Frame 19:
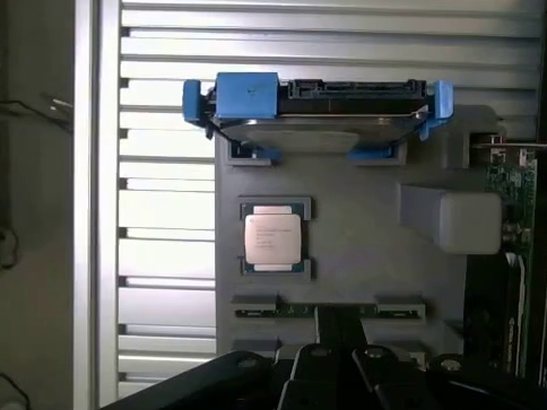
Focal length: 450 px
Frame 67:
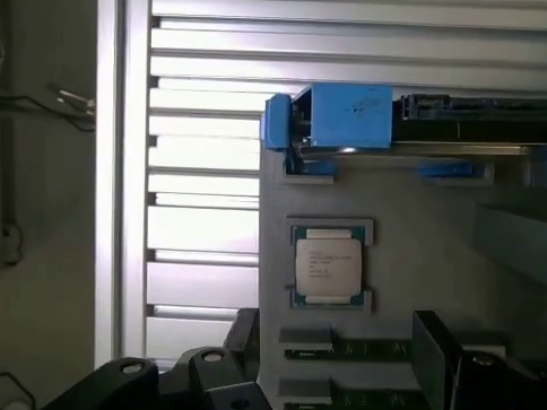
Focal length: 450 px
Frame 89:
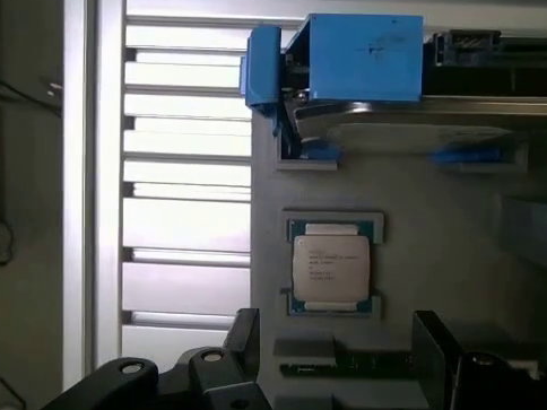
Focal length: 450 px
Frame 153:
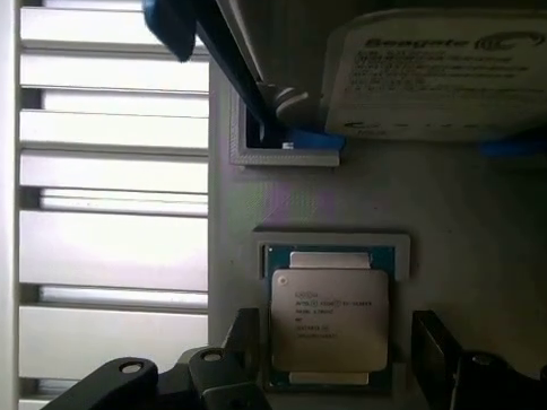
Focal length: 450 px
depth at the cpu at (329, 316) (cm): 15.9
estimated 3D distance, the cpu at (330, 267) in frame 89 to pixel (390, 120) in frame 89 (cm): 13.7
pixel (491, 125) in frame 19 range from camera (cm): 33.3
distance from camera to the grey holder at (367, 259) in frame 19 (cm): 34.2
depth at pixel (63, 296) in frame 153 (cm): 18.9
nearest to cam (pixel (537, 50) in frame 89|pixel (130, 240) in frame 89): pixel (537, 50) in frame 89
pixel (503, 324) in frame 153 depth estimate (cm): 16.6
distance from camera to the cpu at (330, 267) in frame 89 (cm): 24.6
